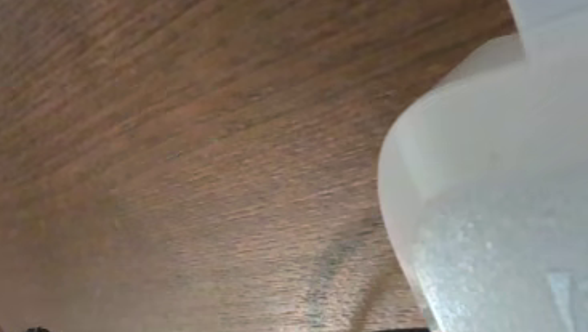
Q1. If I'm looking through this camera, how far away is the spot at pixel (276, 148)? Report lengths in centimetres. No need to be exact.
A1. 13 centimetres

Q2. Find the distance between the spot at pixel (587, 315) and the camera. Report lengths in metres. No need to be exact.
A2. 0.05 metres

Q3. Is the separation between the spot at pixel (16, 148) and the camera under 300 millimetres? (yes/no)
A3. Yes

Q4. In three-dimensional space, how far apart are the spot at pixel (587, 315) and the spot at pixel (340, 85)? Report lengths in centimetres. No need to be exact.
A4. 8 centimetres

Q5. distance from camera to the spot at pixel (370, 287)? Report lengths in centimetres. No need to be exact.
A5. 14 centimetres

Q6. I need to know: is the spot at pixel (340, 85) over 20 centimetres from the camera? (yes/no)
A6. No

